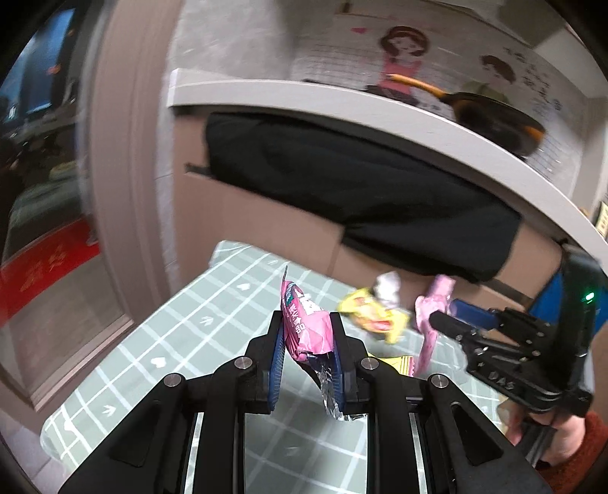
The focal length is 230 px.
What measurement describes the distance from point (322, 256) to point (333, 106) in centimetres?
28.3

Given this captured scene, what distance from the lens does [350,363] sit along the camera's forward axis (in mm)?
74

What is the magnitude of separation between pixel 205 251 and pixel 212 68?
1.804 ft

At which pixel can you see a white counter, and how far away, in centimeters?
(342, 103), 30.4 centimeters

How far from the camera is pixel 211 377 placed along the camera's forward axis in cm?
6.7

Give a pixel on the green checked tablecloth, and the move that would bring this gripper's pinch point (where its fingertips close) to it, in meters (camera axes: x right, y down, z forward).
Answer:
(182, 342), offset (-0.160, 0.079, 0.133)

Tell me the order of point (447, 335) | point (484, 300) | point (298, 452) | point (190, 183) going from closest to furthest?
point (447, 335) < point (298, 452) < point (484, 300) < point (190, 183)

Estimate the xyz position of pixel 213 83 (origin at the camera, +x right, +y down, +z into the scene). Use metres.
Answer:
(-0.193, -0.363, 0.364)

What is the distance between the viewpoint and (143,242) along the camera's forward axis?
55.8cm

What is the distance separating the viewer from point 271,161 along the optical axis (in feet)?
1.337

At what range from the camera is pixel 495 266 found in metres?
0.297

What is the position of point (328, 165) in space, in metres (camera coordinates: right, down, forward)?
(0.039, -0.150, 0.365)

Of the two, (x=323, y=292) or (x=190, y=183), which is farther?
(x=190, y=183)

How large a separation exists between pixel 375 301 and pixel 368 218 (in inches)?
6.24

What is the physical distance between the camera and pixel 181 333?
0.274 meters

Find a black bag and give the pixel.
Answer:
(361, 190)

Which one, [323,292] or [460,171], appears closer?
[460,171]

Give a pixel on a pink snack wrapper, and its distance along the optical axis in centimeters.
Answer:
[306,327], 10.1 centimeters

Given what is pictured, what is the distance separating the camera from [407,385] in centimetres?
6.7

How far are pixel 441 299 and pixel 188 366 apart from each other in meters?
0.384

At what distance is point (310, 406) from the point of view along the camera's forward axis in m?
0.237

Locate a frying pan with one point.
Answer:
[494, 118]
